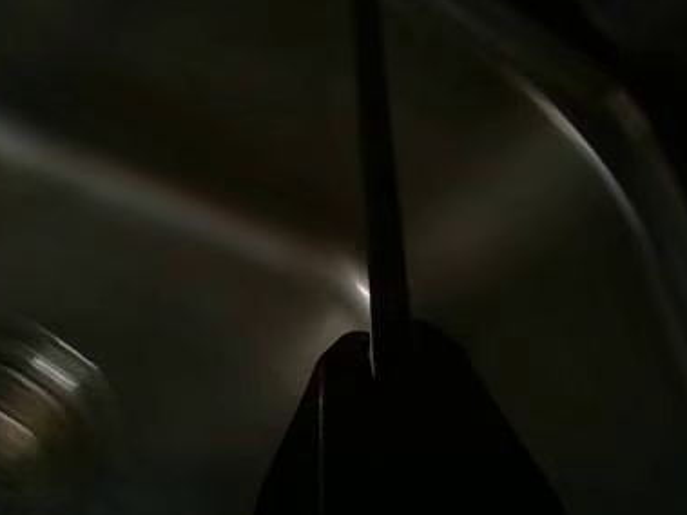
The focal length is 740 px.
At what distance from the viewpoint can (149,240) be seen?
1.400 ft

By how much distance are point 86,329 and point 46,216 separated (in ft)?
0.21

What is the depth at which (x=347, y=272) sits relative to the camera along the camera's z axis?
18.65 inches

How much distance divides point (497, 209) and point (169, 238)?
191 millimetres

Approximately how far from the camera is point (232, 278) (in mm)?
448

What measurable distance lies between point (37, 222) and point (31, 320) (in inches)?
2.11

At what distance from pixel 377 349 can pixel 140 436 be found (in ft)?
1.05

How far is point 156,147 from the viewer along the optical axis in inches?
15.81

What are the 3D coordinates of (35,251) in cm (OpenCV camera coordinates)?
(-16.1, -0.4, 37.8)

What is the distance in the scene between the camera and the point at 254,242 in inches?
17.88

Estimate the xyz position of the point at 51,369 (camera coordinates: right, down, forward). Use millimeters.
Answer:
(-151, 57, 377)

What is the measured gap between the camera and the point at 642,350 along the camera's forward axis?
1.016 ft

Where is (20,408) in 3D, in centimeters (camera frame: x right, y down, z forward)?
(-16.0, 7.5, 36.1)

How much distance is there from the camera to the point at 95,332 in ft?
1.27

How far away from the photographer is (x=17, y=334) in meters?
0.37

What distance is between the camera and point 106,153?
0.40 m
